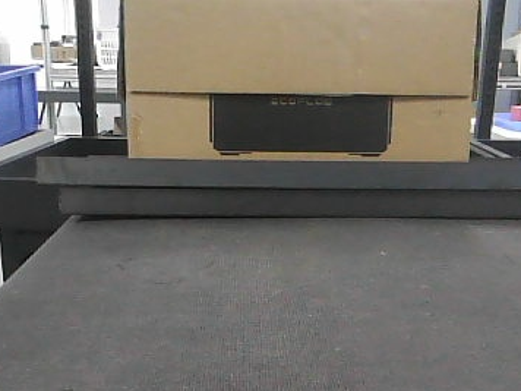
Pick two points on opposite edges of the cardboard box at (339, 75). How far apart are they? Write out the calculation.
Physical size ≈ 45.5 cm
Edge pixels: (124, 74), (474, 77)
Apparent size = √((474 - 124)² + (77 - 74)²) = 350 px
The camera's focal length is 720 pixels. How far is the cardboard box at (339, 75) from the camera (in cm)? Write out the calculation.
Depth = focal length · physical size / apparent size = 720 · 45.5 / 350 = 93.6 cm
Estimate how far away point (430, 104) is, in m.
0.952
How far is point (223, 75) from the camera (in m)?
0.937
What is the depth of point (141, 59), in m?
0.933
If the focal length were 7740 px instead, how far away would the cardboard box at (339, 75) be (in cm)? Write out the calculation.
Depth = focal length · physical size / apparent size = 7740 · 45.5 / 350 = 1006.2 cm
